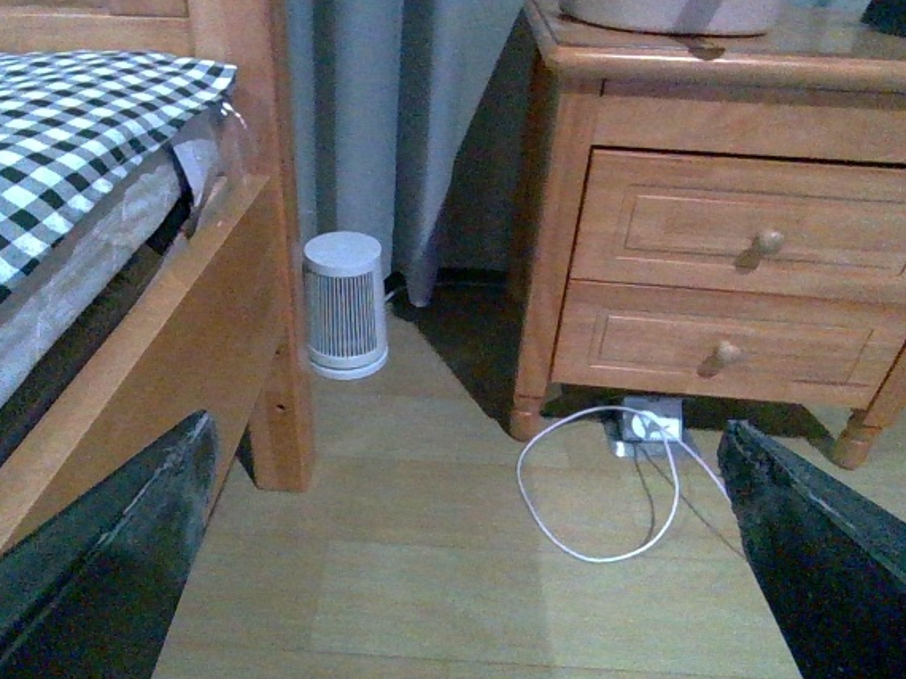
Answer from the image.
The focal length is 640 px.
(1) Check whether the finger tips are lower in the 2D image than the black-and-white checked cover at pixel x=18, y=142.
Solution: yes
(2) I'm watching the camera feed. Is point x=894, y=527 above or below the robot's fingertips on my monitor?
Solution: below
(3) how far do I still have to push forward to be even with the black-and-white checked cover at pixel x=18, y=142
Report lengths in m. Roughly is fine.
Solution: 0.22 metres
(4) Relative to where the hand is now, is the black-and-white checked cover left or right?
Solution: left
